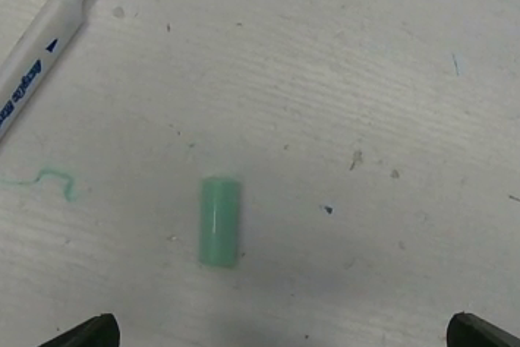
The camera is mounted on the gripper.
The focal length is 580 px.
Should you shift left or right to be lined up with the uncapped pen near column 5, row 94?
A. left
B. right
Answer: A.
